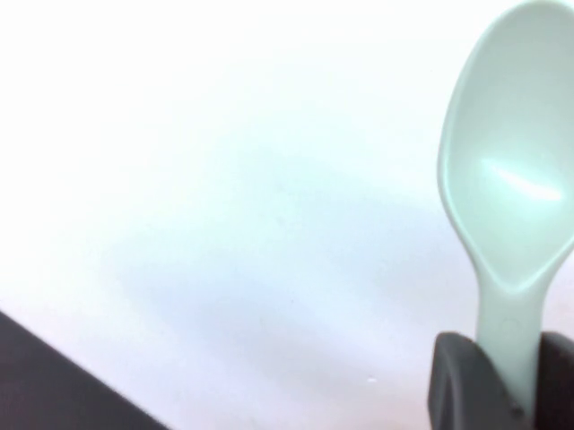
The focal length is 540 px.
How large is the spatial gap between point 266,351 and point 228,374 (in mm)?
40

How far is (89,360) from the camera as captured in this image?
0.431 meters

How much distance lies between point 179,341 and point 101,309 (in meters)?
0.072

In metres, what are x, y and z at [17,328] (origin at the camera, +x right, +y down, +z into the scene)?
(-0.221, 0.084, 0.454)

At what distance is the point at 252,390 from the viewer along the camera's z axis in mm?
359

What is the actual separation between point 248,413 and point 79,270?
16.3cm

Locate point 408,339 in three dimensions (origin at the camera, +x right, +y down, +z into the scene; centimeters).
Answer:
(6.6, 6.0, 29.2)

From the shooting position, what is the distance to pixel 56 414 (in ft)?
1.257

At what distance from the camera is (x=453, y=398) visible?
0.092m

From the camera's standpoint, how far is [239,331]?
1.145 feet

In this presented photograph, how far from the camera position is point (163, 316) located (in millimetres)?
378

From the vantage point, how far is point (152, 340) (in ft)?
1.284

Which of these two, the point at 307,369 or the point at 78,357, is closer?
the point at 307,369

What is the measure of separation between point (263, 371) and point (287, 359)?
0.022m

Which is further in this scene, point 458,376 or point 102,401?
point 102,401

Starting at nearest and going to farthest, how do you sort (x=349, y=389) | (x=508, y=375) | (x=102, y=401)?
1. (x=508, y=375)
2. (x=349, y=389)
3. (x=102, y=401)

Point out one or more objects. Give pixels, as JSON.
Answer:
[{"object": "spoon", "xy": [511, 206]}]

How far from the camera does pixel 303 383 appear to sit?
33.6cm
